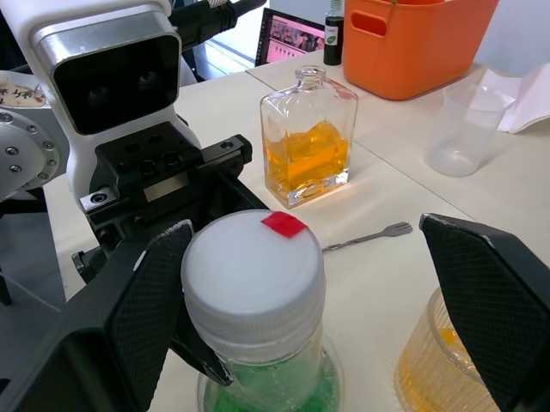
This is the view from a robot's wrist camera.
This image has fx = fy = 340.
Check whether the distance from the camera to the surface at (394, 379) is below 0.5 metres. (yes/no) yes
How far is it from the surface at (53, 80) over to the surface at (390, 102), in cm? approx 56.9 centimetres
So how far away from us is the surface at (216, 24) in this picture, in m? The surface at (216, 24) sits about 0.138 metres away.
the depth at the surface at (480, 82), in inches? The depth is 23.4 inches.
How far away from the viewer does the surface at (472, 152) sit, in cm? 42.4 centimetres from the camera.
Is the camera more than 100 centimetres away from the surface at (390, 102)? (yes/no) no
